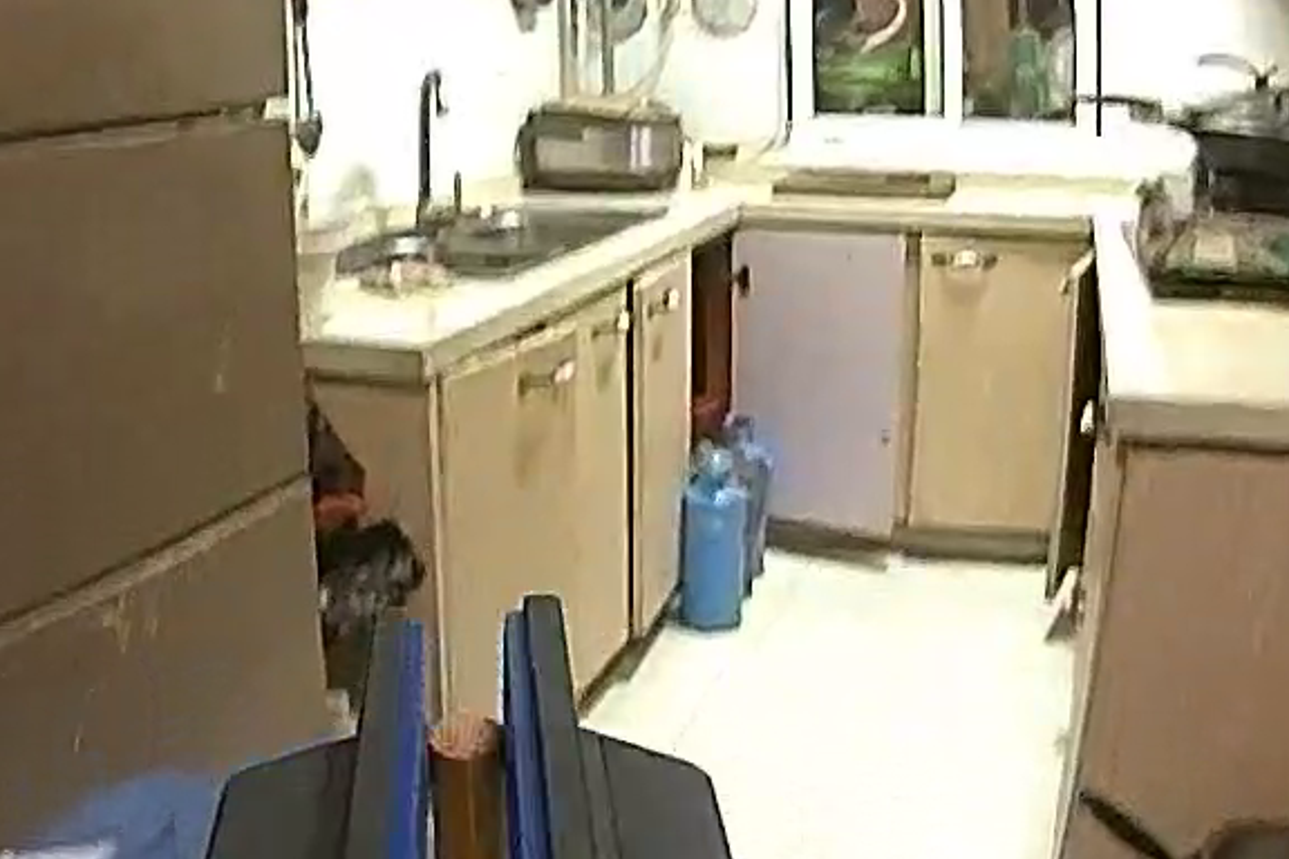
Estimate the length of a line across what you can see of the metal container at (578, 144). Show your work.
Real size: about 37.4 cm
Edges: (518, 146), (681, 146)
Size in the image = 681 - 518 = 163 px
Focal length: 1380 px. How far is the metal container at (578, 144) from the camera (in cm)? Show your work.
Depth = focal length * real size / size in the image = 1380 * 37.4 / 163 = 316.6 cm
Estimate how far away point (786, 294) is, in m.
2.92
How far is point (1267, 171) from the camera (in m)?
1.74
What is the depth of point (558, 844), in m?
0.09
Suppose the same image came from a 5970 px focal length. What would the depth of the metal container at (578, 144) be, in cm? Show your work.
Depth = focal length * real size / size in the image = 5970 * 37.4 / 163 = 1369.8 cm
